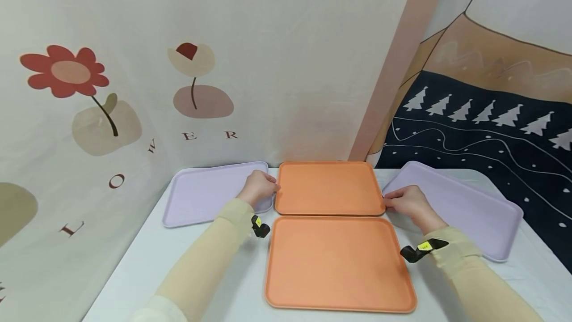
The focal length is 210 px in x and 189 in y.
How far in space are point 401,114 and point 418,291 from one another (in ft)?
1.502

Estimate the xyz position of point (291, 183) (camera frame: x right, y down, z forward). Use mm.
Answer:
(-7, 77, 646)

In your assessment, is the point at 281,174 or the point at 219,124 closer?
the point at 219,124

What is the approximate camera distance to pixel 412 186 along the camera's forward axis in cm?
50.8

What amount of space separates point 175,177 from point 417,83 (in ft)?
2.447

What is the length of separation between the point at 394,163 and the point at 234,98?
1.823 ft

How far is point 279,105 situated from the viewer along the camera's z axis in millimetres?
540

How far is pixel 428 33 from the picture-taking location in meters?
0.423

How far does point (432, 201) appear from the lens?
0.518 meters

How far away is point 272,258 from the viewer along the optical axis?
1.574 feet

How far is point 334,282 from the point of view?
43.7 cm

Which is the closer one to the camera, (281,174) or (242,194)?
(242,194)

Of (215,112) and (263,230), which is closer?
(263,230)

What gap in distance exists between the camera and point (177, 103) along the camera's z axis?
52.8cm

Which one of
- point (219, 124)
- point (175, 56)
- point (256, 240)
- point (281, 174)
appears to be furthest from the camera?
point (281, 174)

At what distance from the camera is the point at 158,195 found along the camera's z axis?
631 mm

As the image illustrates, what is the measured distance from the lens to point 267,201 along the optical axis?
60.2cm

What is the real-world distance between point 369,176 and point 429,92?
0.294 meters

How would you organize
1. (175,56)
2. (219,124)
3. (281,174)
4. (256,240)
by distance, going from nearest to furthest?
(175,56) < (256,240) < (219,124) < (281,174)

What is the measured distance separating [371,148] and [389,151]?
0.299 feet

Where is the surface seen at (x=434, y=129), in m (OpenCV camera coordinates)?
(0.399, -0.099, 0.599)

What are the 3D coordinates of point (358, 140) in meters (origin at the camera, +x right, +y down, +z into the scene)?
(0.194, -0.066, 0.630)

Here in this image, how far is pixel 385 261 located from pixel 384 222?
10.5cm
